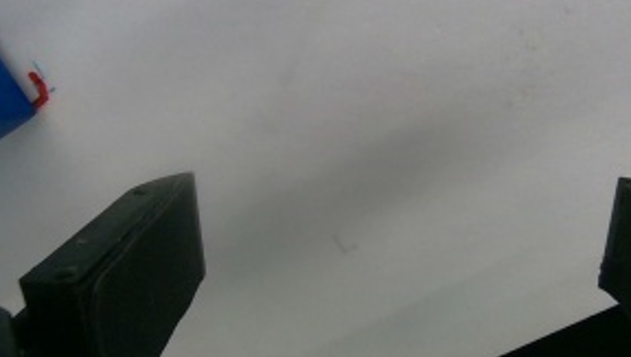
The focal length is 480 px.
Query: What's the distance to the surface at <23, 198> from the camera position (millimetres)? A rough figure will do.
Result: 159
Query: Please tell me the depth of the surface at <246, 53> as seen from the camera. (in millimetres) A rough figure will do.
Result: 140
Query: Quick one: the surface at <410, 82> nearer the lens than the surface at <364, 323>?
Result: yep
